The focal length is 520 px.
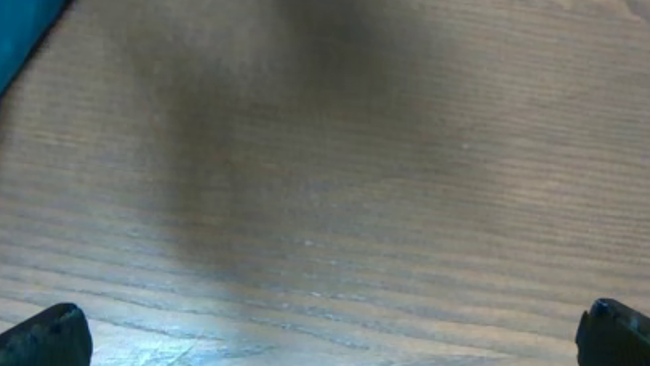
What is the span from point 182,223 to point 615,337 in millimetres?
182

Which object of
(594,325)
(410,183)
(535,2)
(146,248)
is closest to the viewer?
(594,325)

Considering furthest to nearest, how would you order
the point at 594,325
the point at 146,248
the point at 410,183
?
1. the point at 410,183
2. the point at 146,248
3. the point at 594,325

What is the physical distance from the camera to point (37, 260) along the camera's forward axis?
8.68 inches

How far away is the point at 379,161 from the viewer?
24.7 cm

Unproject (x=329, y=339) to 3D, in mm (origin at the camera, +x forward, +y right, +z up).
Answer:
(235, 2, -68)

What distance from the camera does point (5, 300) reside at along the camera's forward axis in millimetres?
217

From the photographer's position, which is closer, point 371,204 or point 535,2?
point 371,204

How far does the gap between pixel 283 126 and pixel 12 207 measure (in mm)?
120

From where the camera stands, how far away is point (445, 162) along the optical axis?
251mm

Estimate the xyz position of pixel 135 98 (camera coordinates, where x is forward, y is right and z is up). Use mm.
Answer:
(233, -85, 38)

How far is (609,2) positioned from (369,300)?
0.680 feet

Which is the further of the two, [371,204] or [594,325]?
[371,204]

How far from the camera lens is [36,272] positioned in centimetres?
22.0

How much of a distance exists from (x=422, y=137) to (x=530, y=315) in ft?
0.323

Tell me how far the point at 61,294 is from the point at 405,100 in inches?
6.85

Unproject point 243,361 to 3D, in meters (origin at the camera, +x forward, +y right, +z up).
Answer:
(0.228, -0.035, -0.076)

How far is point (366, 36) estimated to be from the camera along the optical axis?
25.2 cm

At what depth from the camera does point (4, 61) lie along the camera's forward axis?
20.4 cm

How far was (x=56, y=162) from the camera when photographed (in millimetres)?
225

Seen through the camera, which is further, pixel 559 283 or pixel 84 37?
pixel 559 283

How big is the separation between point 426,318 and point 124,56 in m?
0.182

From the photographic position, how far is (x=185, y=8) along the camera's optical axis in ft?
0.790
